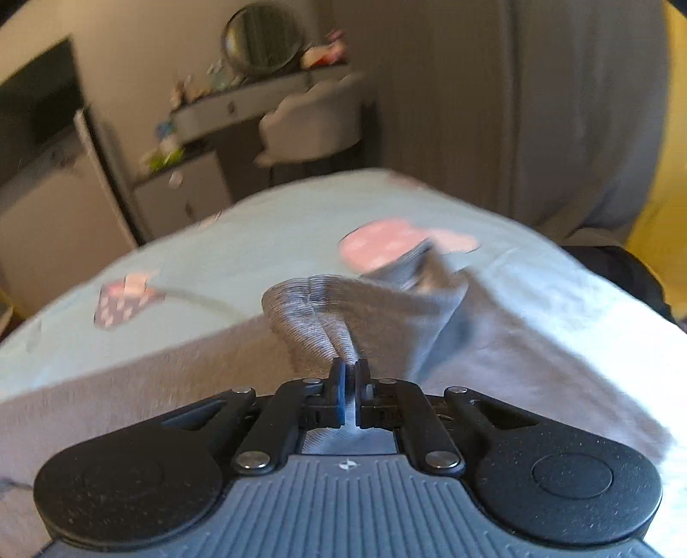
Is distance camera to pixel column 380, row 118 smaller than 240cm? Yes
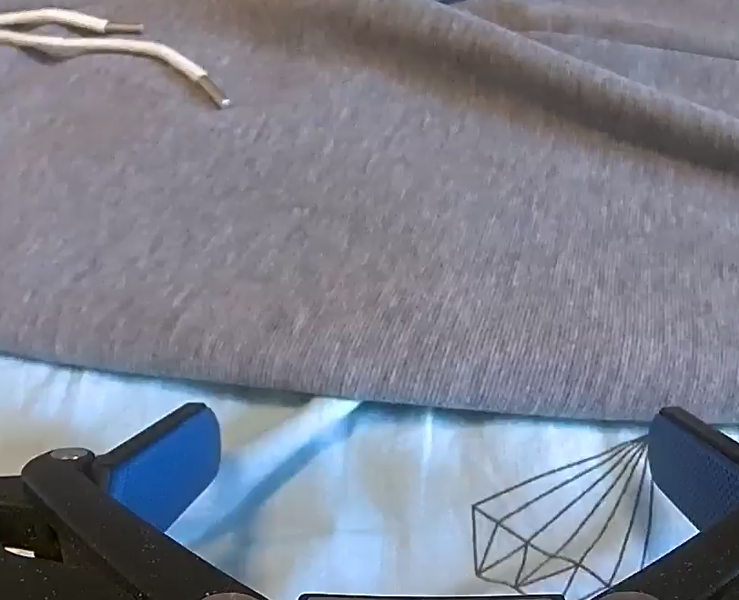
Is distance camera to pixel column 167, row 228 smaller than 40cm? Yes
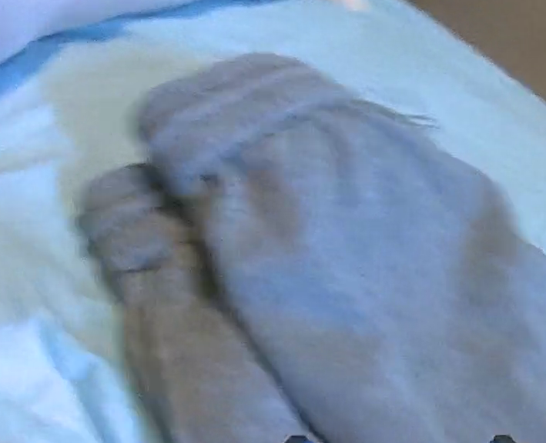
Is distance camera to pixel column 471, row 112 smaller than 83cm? Yes
